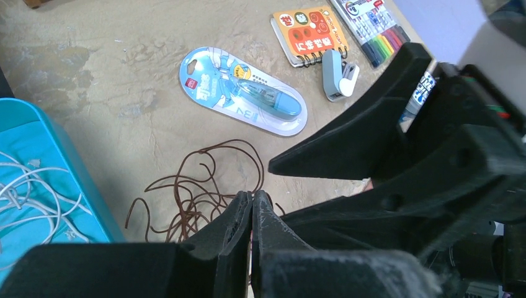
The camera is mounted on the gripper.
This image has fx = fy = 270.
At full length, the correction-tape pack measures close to 16.9 cm.
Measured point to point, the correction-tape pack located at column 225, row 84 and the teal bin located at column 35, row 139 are 19.6 cm apart.
